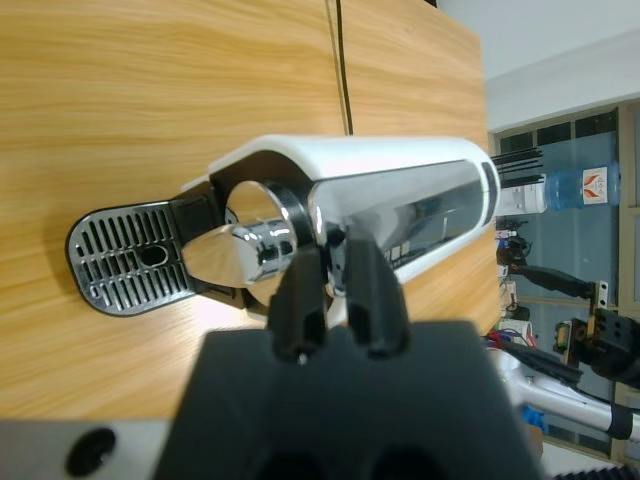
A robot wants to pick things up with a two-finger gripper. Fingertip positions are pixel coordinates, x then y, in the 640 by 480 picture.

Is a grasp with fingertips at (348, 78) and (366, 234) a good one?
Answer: No

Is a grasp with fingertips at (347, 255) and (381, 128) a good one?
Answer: Yes

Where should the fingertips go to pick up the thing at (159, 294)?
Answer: [[348, 135], [365, 286]]

